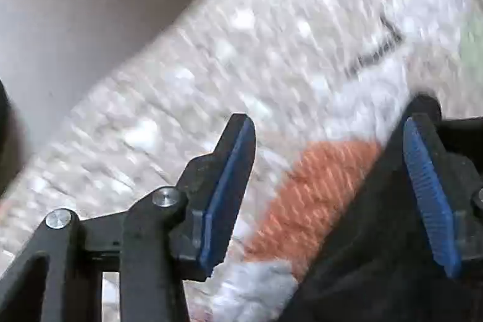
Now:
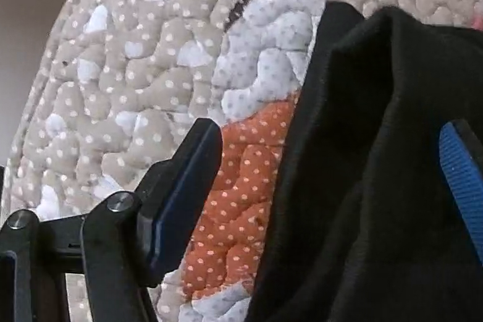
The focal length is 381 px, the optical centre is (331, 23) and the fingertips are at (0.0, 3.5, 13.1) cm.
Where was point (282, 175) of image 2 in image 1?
[351, 196]
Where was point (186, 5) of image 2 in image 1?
[321, 46]
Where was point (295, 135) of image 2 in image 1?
[372, 173]
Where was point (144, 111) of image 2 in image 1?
[269, 104]
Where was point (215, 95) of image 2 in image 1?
[323, 115]
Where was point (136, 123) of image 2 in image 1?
[258, 108]
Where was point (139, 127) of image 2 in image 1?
[261, 113]
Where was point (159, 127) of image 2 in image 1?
[278, 120]
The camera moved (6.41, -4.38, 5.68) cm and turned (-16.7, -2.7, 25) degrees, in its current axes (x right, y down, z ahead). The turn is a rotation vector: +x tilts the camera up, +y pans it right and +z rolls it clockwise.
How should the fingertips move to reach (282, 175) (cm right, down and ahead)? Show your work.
Match in image 1: (351, 196)
Lens distortion: too large to triangulate
Estimated depth ~ 14.3 cm
Right of the camera ~ -2.0 cm
Down from the camera ~ 6.1 cm
Offset = (right, down, depth) - fingertips = (-2.0, 6.1, 14.3) - (0.0, 3.5, 13.1) = (-2.0, 2.6, 1.2) cm
Between the fingers? no
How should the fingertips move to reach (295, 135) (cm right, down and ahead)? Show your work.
Match in image 1: (372, 173)
Lens distortion: small
With the camera's turn undone = (372, 173) rotated by (16.7, 2.7, -25) degrees = (420, 26)
Disparity in x = 420 - 295 = 125 px
Pixels from centre = 420 - 331 = 89 px
Depth = (focal length * move right - pixels from centre * move ahead) / disparity = (381 * 6.41 - 89 * 5.68) / 125 = (2442.21 - 505.52) / 125 = 1936.69 / 125 = 15.5 cm
Right of the camera ~ -1.5 cm
Down from the camera ~ 4.7 cm
Offset = (right, down, depth) - fingertips = (-1.5, 4.7, 15.5) - (0.0, 3.5, 13.1) = (-1.5, 1.2, 2.4) cm
Between the fingers? no
